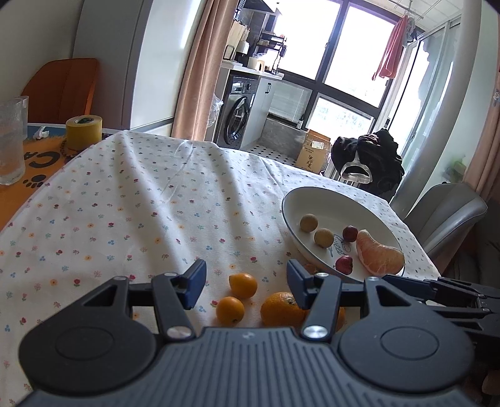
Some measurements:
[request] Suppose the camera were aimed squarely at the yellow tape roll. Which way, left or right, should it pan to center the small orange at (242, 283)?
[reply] Right
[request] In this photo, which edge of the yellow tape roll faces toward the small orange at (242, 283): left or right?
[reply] Right
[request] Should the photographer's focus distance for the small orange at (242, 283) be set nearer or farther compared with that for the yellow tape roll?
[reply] Nearer
